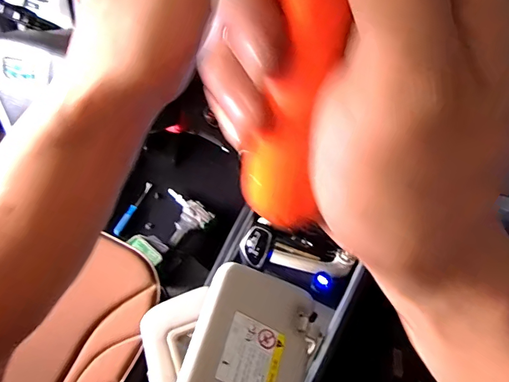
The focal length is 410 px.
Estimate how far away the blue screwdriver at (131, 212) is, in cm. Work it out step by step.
Edge pixels: (149, 182), (114, 236)
True size across the view ≈ 19.5 cm
Size in pixels = √((149 − 114)² + (236 − 182)²) = 64 px
Distance = focal length × true size ÷ size in pixels = 410 × 19.5 ÷ 64 = 124.9 cm
